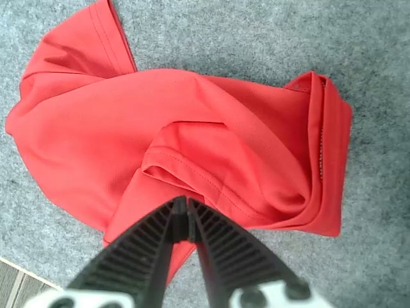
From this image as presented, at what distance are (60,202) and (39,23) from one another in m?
0.150

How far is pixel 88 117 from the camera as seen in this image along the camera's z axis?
0.671ft

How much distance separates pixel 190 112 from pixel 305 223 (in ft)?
0.349

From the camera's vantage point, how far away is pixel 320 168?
0.561 ft

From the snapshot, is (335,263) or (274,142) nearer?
(274,142)

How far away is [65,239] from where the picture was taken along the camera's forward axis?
0.884 feet

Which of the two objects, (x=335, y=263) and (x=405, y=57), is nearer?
(x=405, y=57)

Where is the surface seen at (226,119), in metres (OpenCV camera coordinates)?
(0.014, -0.022, 0.183)

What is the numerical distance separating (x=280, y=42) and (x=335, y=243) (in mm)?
169

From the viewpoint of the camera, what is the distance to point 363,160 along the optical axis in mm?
231

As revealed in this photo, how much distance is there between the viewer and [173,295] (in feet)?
0.874

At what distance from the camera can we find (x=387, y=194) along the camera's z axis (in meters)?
0.233

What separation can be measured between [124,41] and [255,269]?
0.209m

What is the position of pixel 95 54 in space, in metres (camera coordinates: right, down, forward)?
(-0.088, -0.082, 0.236)

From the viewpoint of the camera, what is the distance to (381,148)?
8.98 inches

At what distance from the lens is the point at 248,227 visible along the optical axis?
199 mm

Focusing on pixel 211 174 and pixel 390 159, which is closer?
pixel 211 174

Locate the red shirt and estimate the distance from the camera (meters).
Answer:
(192, 134), 0.210 meters
